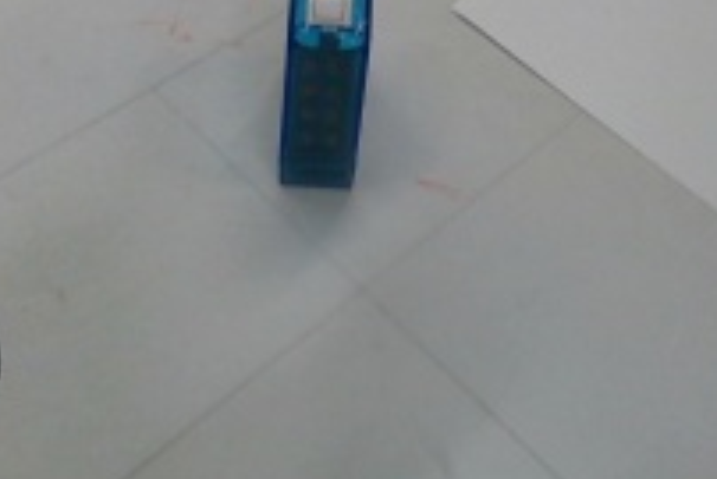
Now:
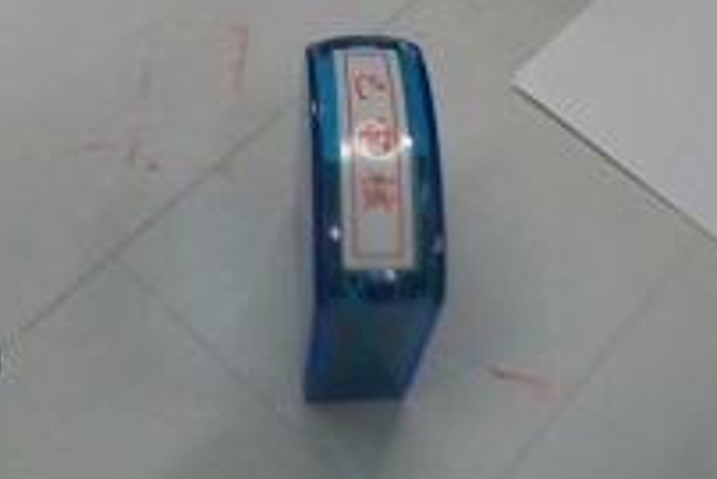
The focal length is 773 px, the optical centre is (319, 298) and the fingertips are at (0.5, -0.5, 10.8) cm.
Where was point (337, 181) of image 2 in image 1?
out of view
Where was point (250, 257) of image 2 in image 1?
[250, 97]
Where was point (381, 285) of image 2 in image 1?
[328, 36]
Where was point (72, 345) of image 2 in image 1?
[118, 139]
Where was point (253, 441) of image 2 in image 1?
[240, 206]
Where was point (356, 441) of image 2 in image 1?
[314, 212]
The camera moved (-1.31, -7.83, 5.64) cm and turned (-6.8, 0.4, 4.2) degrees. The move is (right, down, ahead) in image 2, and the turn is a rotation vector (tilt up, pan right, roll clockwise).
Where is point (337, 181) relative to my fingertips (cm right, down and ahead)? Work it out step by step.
Match in image 1: out of view, so can't triangulate
Depth: about 11.7 cm
Right of the camera = (x - centre x) * depth / focal length = (337 - 319) * 11.7 / 773 = 0.3 cm
Down from the camera = (y - centre y) * depth / focal length = (181 - 298) * 11.7 / 773 = -1.8 cm
From the fingertips = (right, down, depth) - fingertips = (0.3, -1.8, 11.7) - (0.5, -0.5, 10.8) = (-0.2, -1.3, 0.9) cm
Is that point where the fingertips would close? maybe
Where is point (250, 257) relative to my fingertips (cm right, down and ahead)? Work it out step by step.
Match in image 1: (250, 97)
Lens distortion: small
With the camera's turn undone = (250, 97) rotated by (6.8, -0.4, -4.2) degrees = (223, 1)
Parallax in y = 1 - 257 = -256 px
Pixels from centre = 1 - 298 = -297 px
Depth = (focal length * move down - pixels from centre * move ahead) / parallax = (773 * (-7.83) - (-297) * 5.64) / (-256) = (-6052.59 - (-1675.08)) / (-256) = -4377.51 / (-256) = 17.1 cm
Right of the camera = (x - centre x) * depth / focal length = (250 - 319) * 17.1 / 773 = -1.5 cm
Down from the camera = (y - centre y) * depth / focal length = (257 - 298) * 17.1 / 773 = -0.9 cm
From the fingertips = (right, down, depth) - fingertips = (-1.5, -0.9, 17.1) - (0.5, -0.5, 10.8) = (-2.0, -0.4, 6.3) cm
Is that point where the fingertips would close? no
